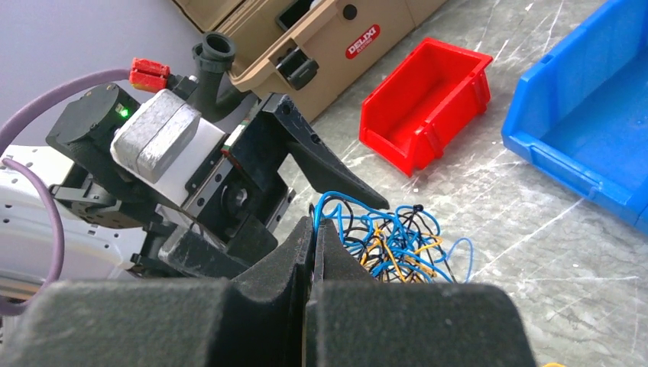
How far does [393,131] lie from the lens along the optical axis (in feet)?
1.785

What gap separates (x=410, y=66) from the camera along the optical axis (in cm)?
50.1

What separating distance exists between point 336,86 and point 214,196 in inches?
18.19

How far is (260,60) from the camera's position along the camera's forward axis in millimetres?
526

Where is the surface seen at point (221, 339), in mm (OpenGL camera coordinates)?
(-11, -16, -33)

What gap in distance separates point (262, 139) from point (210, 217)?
67 mm

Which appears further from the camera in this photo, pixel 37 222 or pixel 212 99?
pixel 212 99

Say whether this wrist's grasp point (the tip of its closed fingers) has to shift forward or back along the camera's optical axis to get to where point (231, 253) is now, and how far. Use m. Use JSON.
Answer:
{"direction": "forward", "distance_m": 0.076}

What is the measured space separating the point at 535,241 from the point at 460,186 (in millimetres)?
111

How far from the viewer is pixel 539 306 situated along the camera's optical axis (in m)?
0.335

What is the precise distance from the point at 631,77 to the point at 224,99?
0.713 metres

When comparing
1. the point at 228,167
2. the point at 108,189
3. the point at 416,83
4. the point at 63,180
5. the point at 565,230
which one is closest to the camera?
the point at 228,167

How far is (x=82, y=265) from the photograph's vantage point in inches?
17.45

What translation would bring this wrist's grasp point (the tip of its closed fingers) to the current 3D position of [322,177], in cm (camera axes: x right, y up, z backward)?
(0.0, 2.2, -12.6)

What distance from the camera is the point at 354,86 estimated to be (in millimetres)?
654

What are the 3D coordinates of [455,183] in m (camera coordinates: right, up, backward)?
(0.170, -0.003, -0.447)

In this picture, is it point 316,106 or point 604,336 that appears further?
point 316,106

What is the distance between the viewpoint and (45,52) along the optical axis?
577mm

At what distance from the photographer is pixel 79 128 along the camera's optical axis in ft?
0.716

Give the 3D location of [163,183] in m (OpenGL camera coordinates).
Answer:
(-0.097, -0.001, -0.192)

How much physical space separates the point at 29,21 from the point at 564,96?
2.676ft

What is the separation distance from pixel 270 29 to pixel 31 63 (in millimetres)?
431

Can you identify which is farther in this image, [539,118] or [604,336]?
[539,118]

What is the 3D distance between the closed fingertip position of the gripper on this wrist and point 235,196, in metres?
0.110

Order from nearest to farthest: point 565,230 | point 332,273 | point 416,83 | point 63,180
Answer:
point 332,273, point 63,180, point 565,230, point 416,83

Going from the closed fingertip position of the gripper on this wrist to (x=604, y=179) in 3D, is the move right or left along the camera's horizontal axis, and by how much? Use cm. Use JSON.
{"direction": "right", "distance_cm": 26.5}

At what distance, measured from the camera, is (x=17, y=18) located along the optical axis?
54.2 cm
